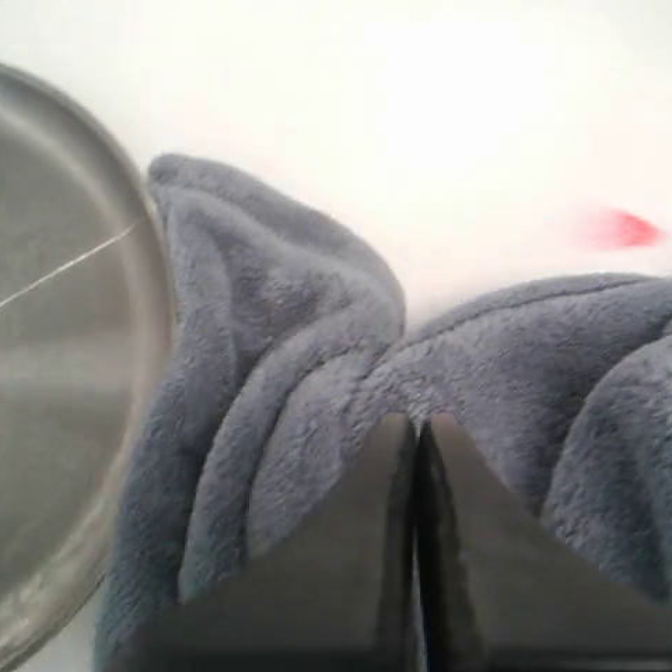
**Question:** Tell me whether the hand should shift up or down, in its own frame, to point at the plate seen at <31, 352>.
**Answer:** down

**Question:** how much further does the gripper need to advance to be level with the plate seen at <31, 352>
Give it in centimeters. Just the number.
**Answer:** 15.7

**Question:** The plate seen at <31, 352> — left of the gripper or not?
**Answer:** Yes.

